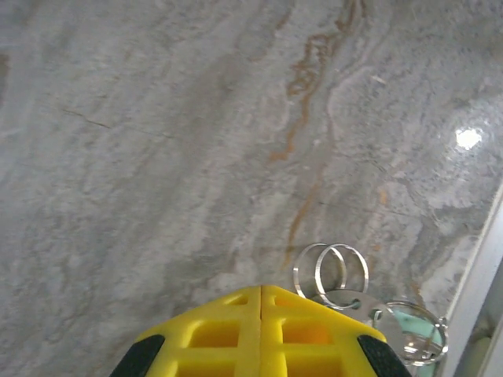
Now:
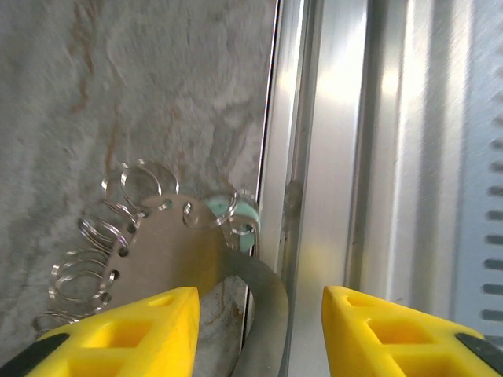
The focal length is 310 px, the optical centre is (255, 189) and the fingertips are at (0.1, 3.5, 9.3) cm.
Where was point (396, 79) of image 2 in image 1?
out of view
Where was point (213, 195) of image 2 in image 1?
[399, 304]
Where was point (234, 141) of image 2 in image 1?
[439, 250]
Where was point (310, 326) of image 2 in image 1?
out of view
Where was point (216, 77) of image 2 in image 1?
[441, 171]
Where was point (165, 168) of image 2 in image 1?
[357, 256]
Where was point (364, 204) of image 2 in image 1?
out of view
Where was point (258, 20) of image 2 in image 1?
out of view
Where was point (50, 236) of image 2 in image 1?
[207, 289]
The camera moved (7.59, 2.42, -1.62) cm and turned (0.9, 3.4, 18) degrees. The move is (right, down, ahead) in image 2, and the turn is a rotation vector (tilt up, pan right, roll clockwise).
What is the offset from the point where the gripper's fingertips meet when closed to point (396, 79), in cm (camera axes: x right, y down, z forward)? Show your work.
In image 1: out of view, so can't triangulate
Depth ≈ 14.1 cm
Right of the camera = (x - centre x) × depth / focal length = (396 - 255) × 14.1 / 310 = 6.4 cm
Down from the camera = (y - centre y) × depth / focal length = (79 - 189) × 14.1 / 310 = -5.0 cm
From the fingertips = (right, down, depth) - fingertips = (6.4, -5.0, 14.1) - (0.1, 3.5, 9.3) = (6.3, -8.5, 4.8) cm
Is that point where the fingertips would close? no
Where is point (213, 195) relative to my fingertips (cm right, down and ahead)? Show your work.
In image 1: (399, 304)
Lens distortion: small
With the camera's turn undone = (399, 304) rotated by (-0.9, -3.4, -18) degrees = (406, 260)
Shift in x = 406 - 213 = 193 px
Pixels from centre = 406 - 255 = 151 px
Depth = (focal length × move right - pixels from centre × move ahead) / shift = (310 × 7.59 - 151 × (-1.62)) / 193 = (2352.9 - (-244.62)) / 193 = 2597.52 / 193 = 13.5 cm
Right of the camera = (x - centre x) × depth / focal length = (213 - 255) × 13.5 / 310 = -1.8 cm
Down from the camera = (y - centre y) × depth / focal length = (195 - 189) × 13.5 / 310 = 0.3 cm
From the fingertips = (right, down, depth) - fingertips = (-1.8, 0.3, 13.5) - (0.1, 3.5, 9.3) = (-1.9, -3.2, 4.2) cm
Is that point where the fingertips would close? no
